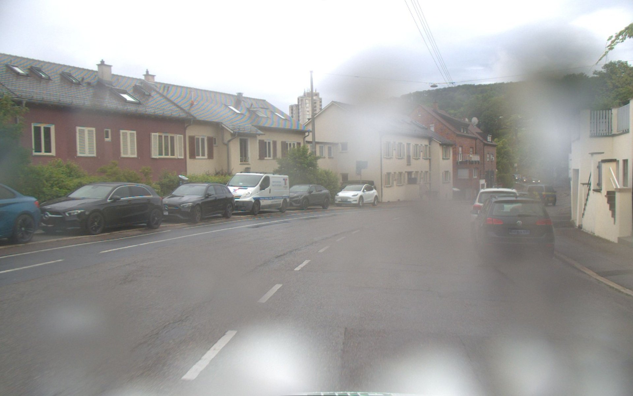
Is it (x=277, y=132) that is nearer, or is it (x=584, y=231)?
(x=584, y=231)

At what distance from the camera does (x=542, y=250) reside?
42.5ft

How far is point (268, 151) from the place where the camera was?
4277cm

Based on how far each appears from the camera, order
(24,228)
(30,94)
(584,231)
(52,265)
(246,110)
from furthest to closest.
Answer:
(246,110)
(30,94)
(584,231)
(24,228)
(52,265)

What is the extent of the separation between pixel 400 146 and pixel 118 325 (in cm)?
5000

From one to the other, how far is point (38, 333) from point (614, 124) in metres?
21.5

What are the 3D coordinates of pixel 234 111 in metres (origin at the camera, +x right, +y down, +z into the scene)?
(-6.76, -6.18, 41.25)

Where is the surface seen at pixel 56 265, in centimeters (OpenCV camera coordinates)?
(-510, 129, 1024)

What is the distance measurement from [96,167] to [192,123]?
7773 millimetres

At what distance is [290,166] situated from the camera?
37.8 meters

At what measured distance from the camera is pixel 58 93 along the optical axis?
27596 millimetres

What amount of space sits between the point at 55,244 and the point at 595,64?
14012 millimetres

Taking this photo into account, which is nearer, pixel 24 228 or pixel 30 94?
pixel 24 228

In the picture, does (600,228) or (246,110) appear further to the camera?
(246,110)

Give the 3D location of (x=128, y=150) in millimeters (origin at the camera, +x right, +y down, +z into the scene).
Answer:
(-11099, -2401, 30593)

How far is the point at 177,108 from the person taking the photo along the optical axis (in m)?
35.5

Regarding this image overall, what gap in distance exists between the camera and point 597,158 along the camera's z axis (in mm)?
18152

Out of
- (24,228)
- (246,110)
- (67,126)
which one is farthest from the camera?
(246,110)

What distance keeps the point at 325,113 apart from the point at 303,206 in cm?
2321

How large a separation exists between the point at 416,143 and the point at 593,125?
37.3m

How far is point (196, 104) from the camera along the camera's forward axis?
38.3 metres

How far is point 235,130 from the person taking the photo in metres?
37.0

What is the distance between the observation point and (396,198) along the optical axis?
5361 cm
